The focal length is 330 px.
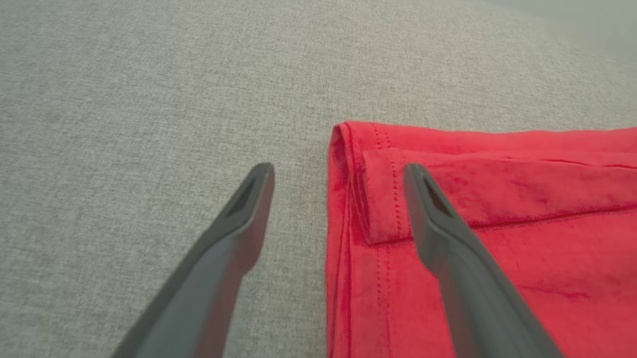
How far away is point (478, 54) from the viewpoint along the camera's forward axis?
0.258 meters

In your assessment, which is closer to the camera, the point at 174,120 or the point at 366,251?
the point at 366,251

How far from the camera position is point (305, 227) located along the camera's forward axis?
0.150 metres

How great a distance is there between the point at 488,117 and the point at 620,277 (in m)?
0.112

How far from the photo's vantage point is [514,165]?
0.145 metres

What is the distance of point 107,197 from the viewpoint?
146 mm

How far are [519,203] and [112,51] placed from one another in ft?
0.820

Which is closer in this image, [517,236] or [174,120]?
[517,236]

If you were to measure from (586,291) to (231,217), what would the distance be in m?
0.163

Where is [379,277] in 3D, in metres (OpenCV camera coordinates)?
(0.025, 0.040, 0.134)

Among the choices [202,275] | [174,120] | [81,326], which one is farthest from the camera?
[174,120]

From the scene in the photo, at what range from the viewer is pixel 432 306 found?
0.133m

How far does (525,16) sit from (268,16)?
30.8 cm

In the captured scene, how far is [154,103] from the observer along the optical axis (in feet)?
0.588

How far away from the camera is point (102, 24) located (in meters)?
0.219

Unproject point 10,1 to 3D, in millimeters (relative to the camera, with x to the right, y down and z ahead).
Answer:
(-236, -135, 232)

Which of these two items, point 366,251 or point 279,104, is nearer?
point 366,251

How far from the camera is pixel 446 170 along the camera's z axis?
0.469ft

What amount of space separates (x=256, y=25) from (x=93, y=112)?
131 mm

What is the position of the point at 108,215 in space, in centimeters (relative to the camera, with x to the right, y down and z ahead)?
(-9.0, 1.6, 14.2)

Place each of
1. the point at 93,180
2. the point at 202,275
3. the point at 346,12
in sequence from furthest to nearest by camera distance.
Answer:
the point at 346,12 → the point at 93,180 → the point at 202,275

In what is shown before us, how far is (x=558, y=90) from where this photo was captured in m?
0.241

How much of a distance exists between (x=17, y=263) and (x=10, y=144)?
0.065 meters
